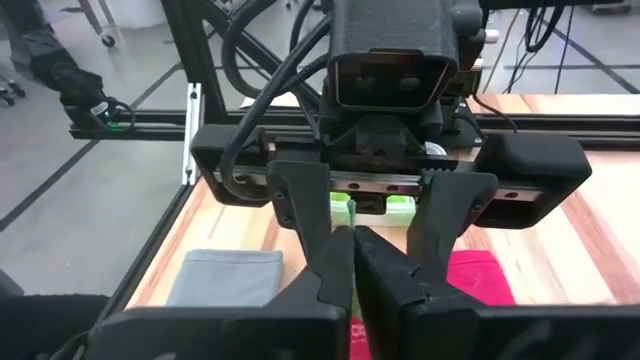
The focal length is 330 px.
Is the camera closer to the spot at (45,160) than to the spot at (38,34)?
no
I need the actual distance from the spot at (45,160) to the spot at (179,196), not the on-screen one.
2.14 metres
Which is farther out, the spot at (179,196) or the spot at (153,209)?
the spot at (153,209)
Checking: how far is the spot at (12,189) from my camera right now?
1.78 metres
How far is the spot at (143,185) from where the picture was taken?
1.75 metres
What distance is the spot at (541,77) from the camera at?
2.41 metres
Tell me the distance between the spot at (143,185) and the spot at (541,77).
2.82 metres
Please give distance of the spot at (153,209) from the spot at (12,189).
0.90 metres
